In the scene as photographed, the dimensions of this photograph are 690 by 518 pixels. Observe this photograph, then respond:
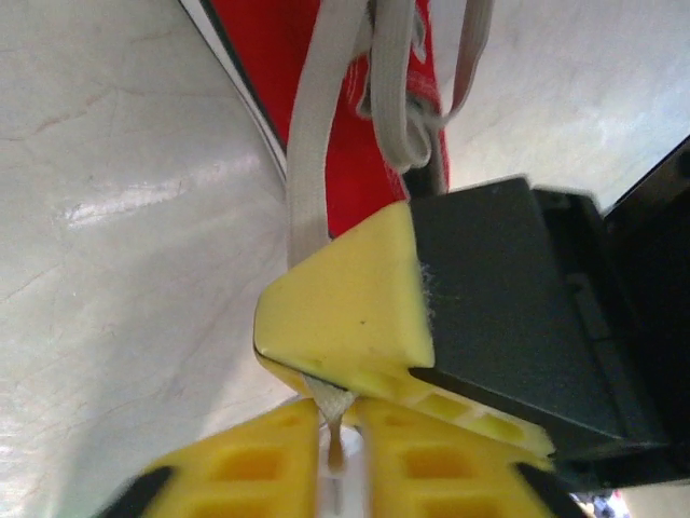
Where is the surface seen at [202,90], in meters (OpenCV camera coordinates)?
(-0.051, -0.064, 0.157)

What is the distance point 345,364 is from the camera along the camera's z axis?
81mm

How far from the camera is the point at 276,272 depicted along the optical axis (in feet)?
0.761

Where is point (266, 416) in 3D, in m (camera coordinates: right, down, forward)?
(-0.014, 0.030, 0.081)

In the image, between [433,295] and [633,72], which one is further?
[633,72]

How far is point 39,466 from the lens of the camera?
0.705 ft

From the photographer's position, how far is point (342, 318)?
8.0 centimetres

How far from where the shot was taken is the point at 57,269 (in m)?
0.164

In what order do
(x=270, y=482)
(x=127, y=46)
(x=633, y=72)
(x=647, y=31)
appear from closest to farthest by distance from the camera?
1. (x=270, y=482)
2. (x=127, y=46)
3. (x=647, y=31)
4. (x=633, y=72)

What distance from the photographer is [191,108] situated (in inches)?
6.25

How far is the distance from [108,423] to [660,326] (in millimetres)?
246

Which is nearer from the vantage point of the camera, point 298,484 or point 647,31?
point 298,484

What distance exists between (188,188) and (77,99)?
0.165 ft

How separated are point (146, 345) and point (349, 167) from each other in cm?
13.5

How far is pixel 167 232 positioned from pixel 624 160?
0.435 metres

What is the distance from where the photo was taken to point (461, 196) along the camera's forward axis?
0.092m

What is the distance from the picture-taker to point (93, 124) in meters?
0.144
